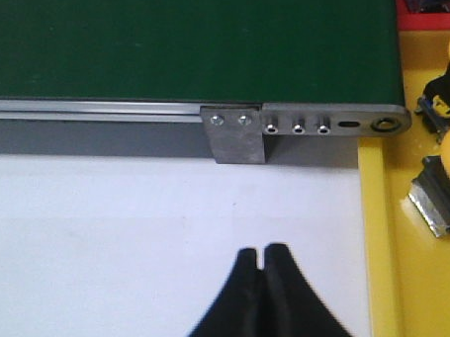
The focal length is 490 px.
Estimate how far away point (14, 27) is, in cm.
29.6
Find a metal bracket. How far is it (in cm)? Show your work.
Position in the image: (232, 127)
Edges: (207, 134), (262, 134)
Size in the image = 262 − 207 = 55 px
Physical size ≈ 3.3 cm
Distance from the camera = focal length × physical size ÷ size in the image = 490 × 3.3 ÷ 55 = 29.4 cm
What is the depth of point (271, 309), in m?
0.087
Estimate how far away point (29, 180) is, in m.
0.329
